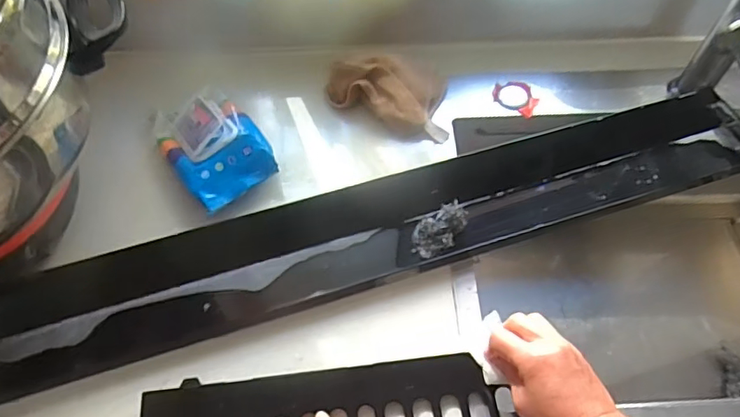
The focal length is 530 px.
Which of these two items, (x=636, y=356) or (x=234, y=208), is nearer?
(x=234, y=208)

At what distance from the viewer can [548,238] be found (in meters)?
0.81

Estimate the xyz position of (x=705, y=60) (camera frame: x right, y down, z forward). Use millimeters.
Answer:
(389, -172, 621)

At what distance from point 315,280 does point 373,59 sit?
0.938 ft

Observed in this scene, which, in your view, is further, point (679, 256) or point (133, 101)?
point (679, 256)

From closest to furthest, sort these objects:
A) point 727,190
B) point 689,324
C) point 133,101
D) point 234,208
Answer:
point 234,208, point 133,101, point 689,324, point 727,190

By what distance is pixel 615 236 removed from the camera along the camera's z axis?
115.7cm

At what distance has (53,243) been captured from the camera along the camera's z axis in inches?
21.44

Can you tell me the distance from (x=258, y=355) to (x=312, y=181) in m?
0.20

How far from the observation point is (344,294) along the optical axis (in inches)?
21.15

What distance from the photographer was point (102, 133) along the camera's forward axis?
0.63 meters

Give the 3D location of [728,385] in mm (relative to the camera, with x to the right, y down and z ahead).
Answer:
(452, 223, 674)

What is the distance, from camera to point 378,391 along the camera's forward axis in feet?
1.59

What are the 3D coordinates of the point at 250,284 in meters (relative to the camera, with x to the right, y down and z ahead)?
(-0.119, 0.076, 0.532)

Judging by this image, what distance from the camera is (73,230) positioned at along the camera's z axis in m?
0.57

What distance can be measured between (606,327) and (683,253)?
47.2cm

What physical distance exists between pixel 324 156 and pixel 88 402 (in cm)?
34.5

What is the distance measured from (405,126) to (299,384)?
31.7 centimetres

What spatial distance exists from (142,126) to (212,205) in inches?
6.40

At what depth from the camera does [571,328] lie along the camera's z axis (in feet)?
2.36

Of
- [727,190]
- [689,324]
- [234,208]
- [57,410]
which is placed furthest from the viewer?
[727,190]

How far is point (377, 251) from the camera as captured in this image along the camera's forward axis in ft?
1.83
